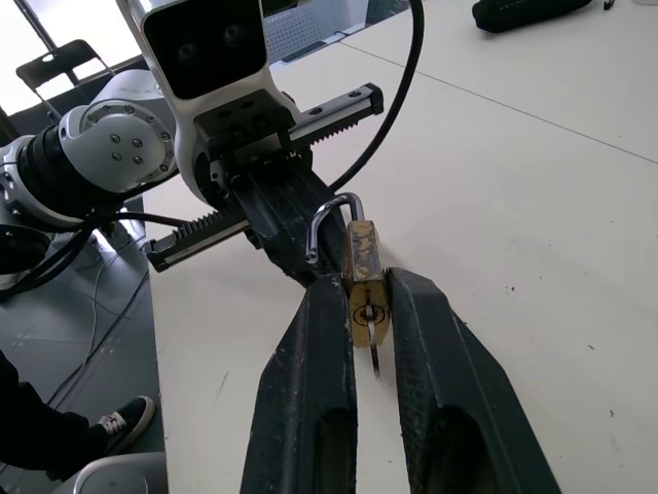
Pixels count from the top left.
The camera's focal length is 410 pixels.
Q: Can you tell how much farther the camera is from pixel 503,115 than from pixel 560,247?
A: 12.3 cm
Q: Can you tell how much farther the camera is from pixel 121,460 than from pixel 262,163?
A: 20.3 cm
Q: Can you tell how much farther the camera is from pixel 142,169 than from pixel 460,371?
A: 18.1 cm
Q: Could you work out the distance between pixel 560,247 and pixel 121,460?
A: 40.9 cm
Q: Please report the distance between the lens and pixel 314,285.
A: 8.6 cm
